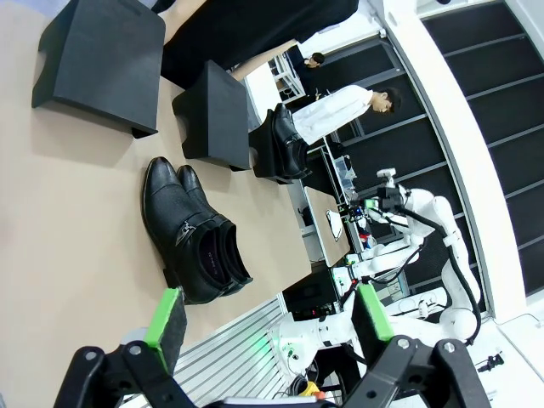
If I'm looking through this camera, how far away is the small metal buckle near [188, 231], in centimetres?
47.7 centimetres
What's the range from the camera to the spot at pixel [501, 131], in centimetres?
329.4 centimetres
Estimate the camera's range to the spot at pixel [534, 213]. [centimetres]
319.0 centimetres
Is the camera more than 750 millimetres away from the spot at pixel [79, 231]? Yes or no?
no
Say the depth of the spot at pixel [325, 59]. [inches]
169.9 inches
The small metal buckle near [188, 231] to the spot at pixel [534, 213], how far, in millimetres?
4675 millimetres
